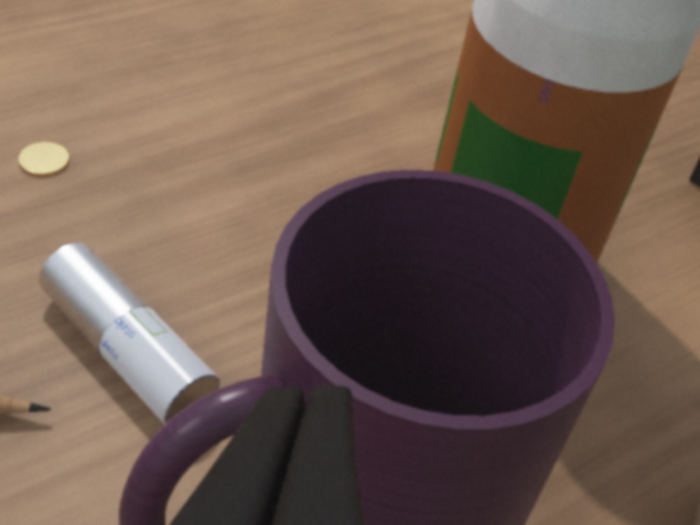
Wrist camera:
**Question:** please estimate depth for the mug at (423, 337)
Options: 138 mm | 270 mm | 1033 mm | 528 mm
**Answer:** 270 mm

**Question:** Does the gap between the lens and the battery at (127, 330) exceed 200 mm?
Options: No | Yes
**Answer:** Yes

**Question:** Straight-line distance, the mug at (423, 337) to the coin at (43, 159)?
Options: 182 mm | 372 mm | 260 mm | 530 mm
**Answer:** 182 mm

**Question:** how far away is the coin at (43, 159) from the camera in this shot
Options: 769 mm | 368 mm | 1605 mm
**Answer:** 368 mm

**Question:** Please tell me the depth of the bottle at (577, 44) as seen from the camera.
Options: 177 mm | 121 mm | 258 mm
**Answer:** 258 mm

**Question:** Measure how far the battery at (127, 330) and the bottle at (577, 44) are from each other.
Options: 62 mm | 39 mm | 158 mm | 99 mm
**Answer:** 158 mm

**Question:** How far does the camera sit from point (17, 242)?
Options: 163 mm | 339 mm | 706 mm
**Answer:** 339 mm

